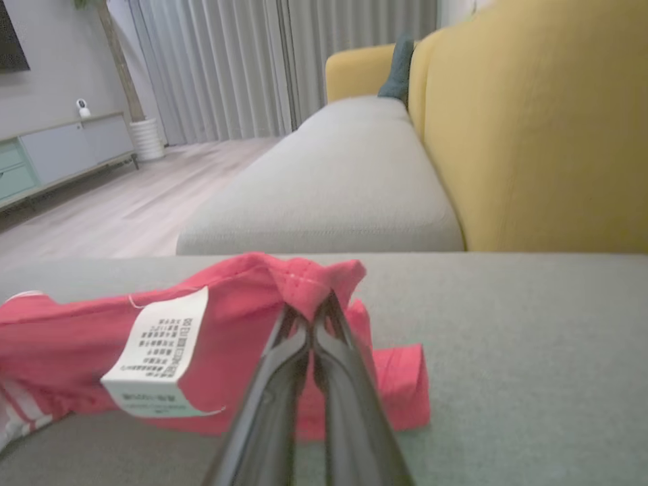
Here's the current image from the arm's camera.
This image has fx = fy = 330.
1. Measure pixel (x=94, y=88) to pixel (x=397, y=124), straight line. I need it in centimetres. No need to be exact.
I get 299 centimetres.
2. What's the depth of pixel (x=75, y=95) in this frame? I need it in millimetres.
I'd say 2766 millimetres.
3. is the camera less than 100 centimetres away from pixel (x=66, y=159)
no
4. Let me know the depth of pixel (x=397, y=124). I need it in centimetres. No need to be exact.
Its depth is about 137 centimetres.
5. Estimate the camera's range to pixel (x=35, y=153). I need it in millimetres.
Estimated at 2059 millimetres.
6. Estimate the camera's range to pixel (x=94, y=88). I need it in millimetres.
About 2954 millimetres.
